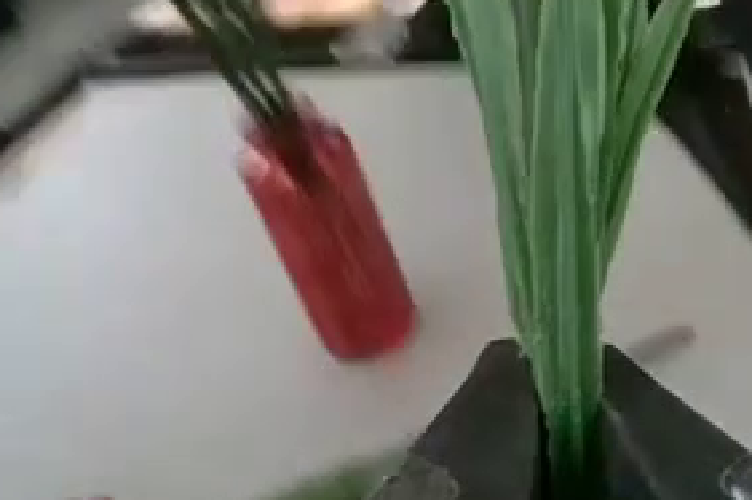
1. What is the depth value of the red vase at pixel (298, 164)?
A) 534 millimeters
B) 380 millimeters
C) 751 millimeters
B)
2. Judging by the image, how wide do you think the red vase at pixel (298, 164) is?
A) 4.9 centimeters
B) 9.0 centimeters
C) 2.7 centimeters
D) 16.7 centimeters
A)
